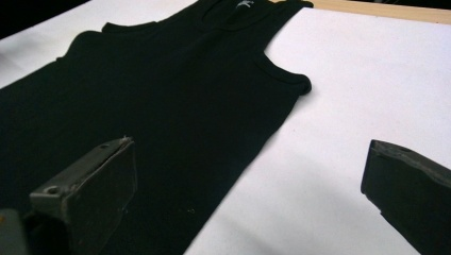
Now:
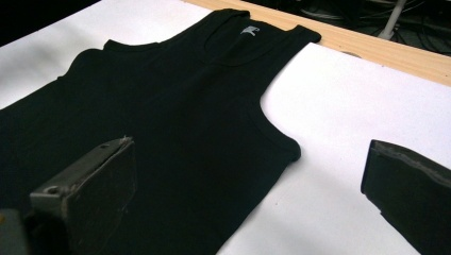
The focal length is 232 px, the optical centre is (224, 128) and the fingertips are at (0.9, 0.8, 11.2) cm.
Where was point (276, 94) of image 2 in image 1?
[278, 45]
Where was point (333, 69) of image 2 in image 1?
[330, 23]
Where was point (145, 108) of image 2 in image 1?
[148, 70]
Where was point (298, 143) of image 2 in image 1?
[307, 77]
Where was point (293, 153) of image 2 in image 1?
[304, 83]
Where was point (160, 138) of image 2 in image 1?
[167, 90]
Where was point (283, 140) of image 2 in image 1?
[292, 77]
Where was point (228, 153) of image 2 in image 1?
[238, 94]
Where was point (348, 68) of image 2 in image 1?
[344, 21]
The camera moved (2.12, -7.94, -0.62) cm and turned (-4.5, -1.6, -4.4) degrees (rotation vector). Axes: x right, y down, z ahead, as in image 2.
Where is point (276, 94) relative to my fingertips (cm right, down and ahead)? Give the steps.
Same point in image 1: (278, 45)
Lens distortion: small
With the camera's turn undone = (278, 45) rotated by (4.5, 1.6, 4.4) degrees = (294, 28)
Shift in y = 28 - 94 = -66 px
Pixels from centre = 28 - 128 = -100 px
Depth = (focal length * move down - pixels from centre * move ahead) / shift = (232 * (-7.94) - (-100) * (-0.62)) / (-66) = (-1842.08 - 62) / (-66) = -1904.08 / (-66) = 28.8 cm
Right of the camera = (x - centre x) * depth / focal length = (276 - 224) * 28.8 / 232 = 6.5 cm
Down from the camera = (y - centre y) * depth / focal length = (94 - 128) * 28.8 / 232 = -4.2 cm
From the fingertips = (right, down, depth) - fingertips = (6.5, -4.2, 28.8) - (0.9, 0.8, 11.2) = (5.6, -5.0, 17.6) cm
Would closing now pinch that exact spot? no
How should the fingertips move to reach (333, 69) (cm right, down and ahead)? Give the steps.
Same point in image 1: (330, 23)
Lens distortion: small
With the camera's turn undone = (330, 23) rotated by (4.5, 1.6, 4.4) degrees = (351, 8)
Shift in y = 8 - 69 = -61 px
Pixels from centre = 8 - 128 = -120 px
Depth = (focal length * move down - pixels from centre * move ahead) / shift = (232 * (-7.94) - (-120) * (-0.62)) / (-61) = (-1842.08 - 74.4) / (-61) = -1916.48 / (-61) = 31.4 cm
Right of the camera = (x - centre x) * depth / focal length = (333 - 224) * 31.4 / 232 = 14.8 cm
Down from the camera = (y - centre y) * depth / focal length = (69 - 128) * 31.4 / 232 = -8.0 cm
From the fingertips = (right, down, depth) - fingertips = (14.8, -8.0, 31.4) - (0.9, 0.8, 11.2) = (13.9, -8.8, 20.2) cm
Would closing now pinch that exact spot? no
